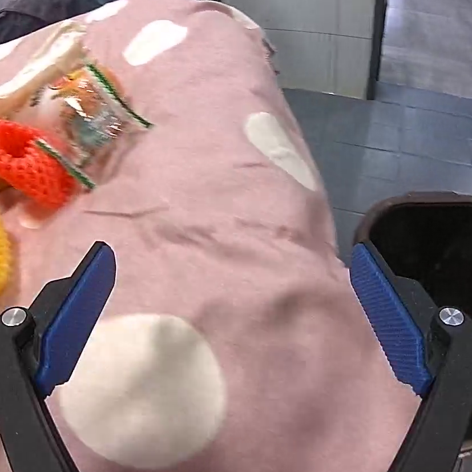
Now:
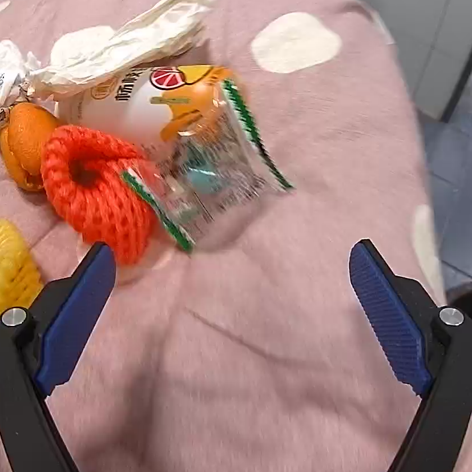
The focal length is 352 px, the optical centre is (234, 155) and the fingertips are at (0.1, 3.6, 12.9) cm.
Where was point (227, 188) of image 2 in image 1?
[109, 140]
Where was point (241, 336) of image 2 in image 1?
[115, 211]
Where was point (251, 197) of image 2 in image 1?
[119, 134]
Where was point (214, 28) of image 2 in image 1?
[99, 51]
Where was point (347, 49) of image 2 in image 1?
[193, 33]
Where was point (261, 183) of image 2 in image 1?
[126, 125]
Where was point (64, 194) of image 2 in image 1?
[3, 162]
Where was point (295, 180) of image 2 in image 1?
[153, 119]
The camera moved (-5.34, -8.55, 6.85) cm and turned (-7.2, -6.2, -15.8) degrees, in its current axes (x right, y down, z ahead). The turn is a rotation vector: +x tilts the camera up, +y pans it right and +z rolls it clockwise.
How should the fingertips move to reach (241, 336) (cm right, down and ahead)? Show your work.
Same point in image 1: (115, 211)
Lens distortion: too large to triangulate
Depth by eye ≈ 13.5 cm
Right of the camera ≈ 0.3 cm
Down from the camera ≈ 7.7 cm
From the fingertips = (right, down, depth) - fingertips = (0.3, 7.7, 13.5) - (0.1, 3.6, 12.9) = (0.2, 4.1, 0.6) cm
Would closing now pinch that exact spot? no
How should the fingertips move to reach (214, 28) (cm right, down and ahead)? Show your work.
Same point in image 1: (99, 51)
Lens distortion: too large to triangulate
Depth by eye ≈ 29.4 cm
Right of the camera ≈ -1.8 cm
Down from the camera ≈ -11.1 cm
From the fingertips = (right, down, depth) - fingertips = (-1.8, -11.1, 29.4) - (0.1, 3.6, 12.9) = (-1.9, -14.7, 16.5) cm
Would closing now pinch that exact spot? no
